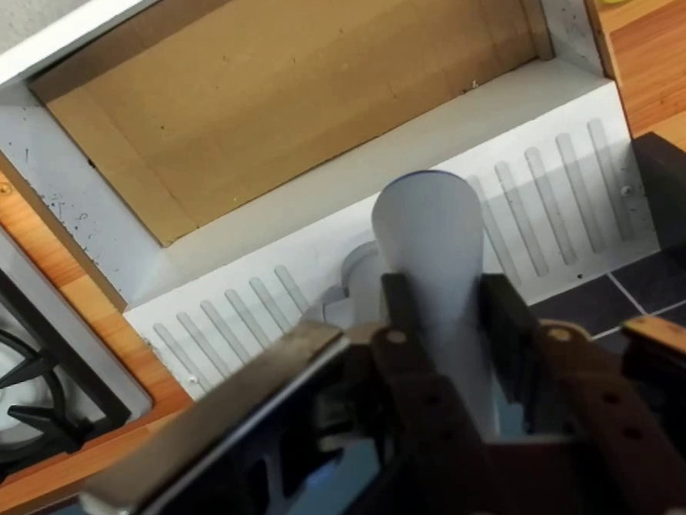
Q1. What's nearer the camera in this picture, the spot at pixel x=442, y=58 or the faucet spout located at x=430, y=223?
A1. faucet spout located at x=430, y=223

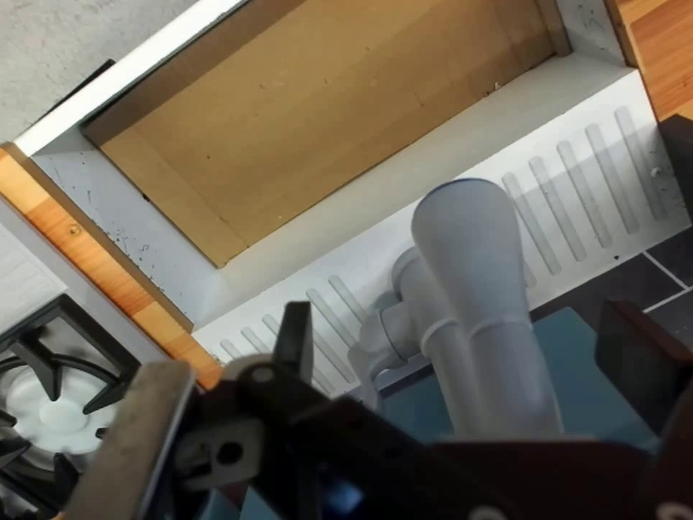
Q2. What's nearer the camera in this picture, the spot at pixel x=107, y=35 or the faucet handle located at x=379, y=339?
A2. faucet handle located at x=379, y=339

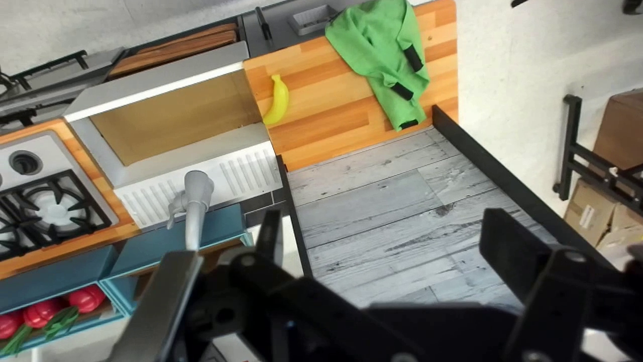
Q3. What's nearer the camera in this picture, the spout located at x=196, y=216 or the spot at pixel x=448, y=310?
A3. spot at pixel x=448, y=310

